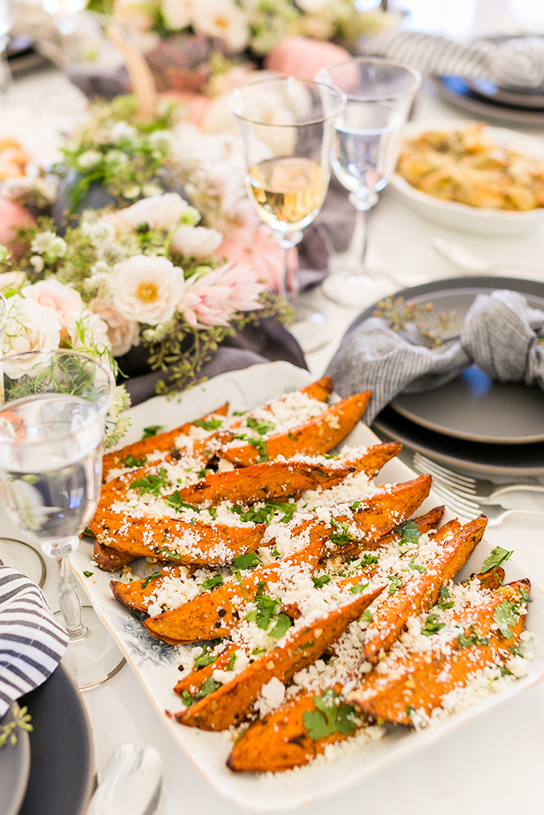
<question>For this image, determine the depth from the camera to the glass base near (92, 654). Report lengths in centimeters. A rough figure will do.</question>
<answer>approx. 56 centimeters</answer>
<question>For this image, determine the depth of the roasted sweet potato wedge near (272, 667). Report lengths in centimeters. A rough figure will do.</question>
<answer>approx. 49 centimeters</answer>
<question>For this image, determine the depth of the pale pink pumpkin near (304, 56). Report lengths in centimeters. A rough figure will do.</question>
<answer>approx. 111 centimeters</answer>
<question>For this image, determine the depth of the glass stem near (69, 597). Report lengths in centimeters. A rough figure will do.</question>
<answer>approx. 55 centimeters</answer>
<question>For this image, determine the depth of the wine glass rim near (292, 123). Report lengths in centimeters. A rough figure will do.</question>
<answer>approx. 69 centimeters</answer>
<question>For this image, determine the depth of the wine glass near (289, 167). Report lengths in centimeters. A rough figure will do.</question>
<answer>approx. 72 centimeters</answer>
